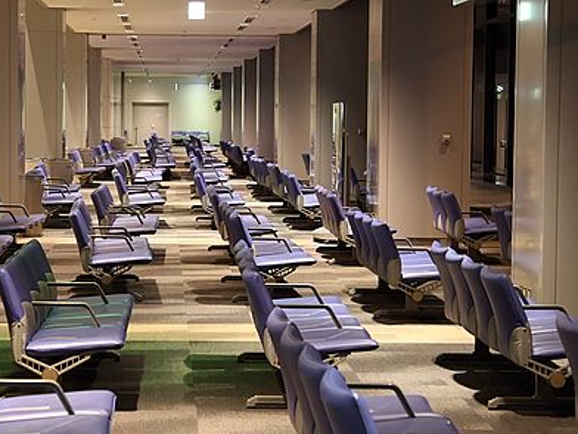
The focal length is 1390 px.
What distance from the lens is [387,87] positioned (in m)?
17.4

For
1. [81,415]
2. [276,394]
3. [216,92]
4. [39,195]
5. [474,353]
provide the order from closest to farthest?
[81,415], [276,394], [474,353], [39,195], [216,92]

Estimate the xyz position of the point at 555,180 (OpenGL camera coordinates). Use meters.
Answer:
(1.89, 0.25, -10.10)

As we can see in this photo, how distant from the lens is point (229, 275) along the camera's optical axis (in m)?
13.1

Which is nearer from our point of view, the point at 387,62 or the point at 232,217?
the point at 232,217

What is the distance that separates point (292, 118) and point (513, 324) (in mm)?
22991

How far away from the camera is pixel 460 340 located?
9.58 metres

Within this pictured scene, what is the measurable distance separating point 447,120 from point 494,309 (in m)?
10.3

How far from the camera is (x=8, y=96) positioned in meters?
16.6

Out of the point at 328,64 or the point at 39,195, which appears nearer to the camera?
the point at 39,195

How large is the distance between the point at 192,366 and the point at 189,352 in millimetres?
527

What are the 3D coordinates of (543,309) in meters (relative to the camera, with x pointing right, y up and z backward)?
(1.40, -0.51, -7.80)

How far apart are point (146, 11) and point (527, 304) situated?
1760 centimetres

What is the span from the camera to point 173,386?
307 inches

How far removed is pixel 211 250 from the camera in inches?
615

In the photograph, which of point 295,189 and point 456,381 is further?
point 295,189

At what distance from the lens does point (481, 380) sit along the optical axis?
8151 mm

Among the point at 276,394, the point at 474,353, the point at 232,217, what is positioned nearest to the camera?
the point at 276,394

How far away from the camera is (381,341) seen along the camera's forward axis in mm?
9591

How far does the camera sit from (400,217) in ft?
57.8

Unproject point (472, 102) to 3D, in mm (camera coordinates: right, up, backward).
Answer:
(2425, 1511, -18798)

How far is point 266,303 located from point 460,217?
26.4 feet

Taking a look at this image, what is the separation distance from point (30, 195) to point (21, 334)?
11.6 metres
